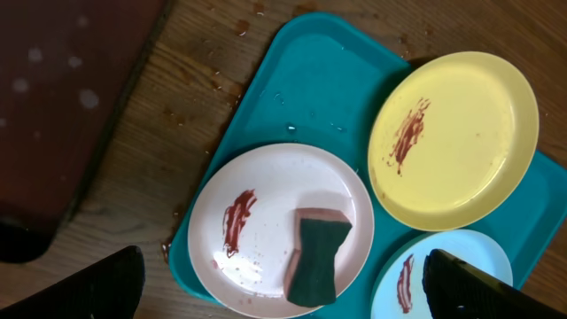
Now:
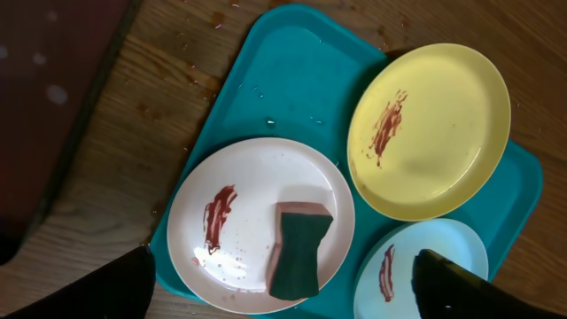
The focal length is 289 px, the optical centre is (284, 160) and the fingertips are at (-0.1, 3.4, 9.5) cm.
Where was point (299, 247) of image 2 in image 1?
[317, 253]
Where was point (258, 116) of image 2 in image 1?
[279, 122]
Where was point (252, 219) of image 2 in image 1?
[270, 224]
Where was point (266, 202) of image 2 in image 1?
[285, 207]
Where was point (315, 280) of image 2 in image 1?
[333, 287]
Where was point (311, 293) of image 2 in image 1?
[328, 301]
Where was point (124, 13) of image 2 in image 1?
[154, 21]
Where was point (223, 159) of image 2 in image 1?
[244, 163]
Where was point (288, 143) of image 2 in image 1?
[308, 150]
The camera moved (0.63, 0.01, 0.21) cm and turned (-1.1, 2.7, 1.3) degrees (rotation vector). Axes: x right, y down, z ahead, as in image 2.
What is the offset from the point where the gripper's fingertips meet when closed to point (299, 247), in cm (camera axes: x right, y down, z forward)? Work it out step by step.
Same point in image 1: (317, 253)
Lens distortion: small
Without the rotation = (317, 253) rotated by (1.1, -2.7, -1.3) degrees = (305, 246)
Shift in x = 305 − 299 = 6 px, too small to triangulate
Depth by eye ≈ 28.3 cm
Right of the camera = (x − centre x) × depth / focal length = (299 − 284) × 28.3 / 289 = 1.5 cm
Down from the camera = (y − centre y) × depth / focal length = (247 − 160) × 28.3 / 289 = 8.5 cm
Offset = (right, down, depth) − fingertips = (1.5, 8.5, 28.3) − (-0.1, 3.4, 9.5) = (1.6, 5.1, 18.8) cm
Would closing now pinch that exact spot? no
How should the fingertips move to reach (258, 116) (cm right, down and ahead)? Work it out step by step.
Same point in image 1: (279, 122)
Lens distortion: small
Without the rotation = (279, 122) rotated by (1.1, -2.7, -1.3) degrees = (264, 117)
Shift in x = 264 − 258 = 6 px, too small to triangulate
Depth by eye ≈ 28.0 cm
Right of the camera = (x − centre x) × depth / focal length = (258 − 284) × 28.0 / 289 = -2.5 cm
Down from the camera = (y − centre y) × depth / focal length = (116 − 160) × 28.0 / 289 = -4.3 cm
Offset = (right, down, depth) − fingertips = (-2.5, -4.3, 28.0) − (-0.1, 3.4, 9.5) = (-2.4, -7.7, 18.5) cm
Would closing now pinch that exact spot? no
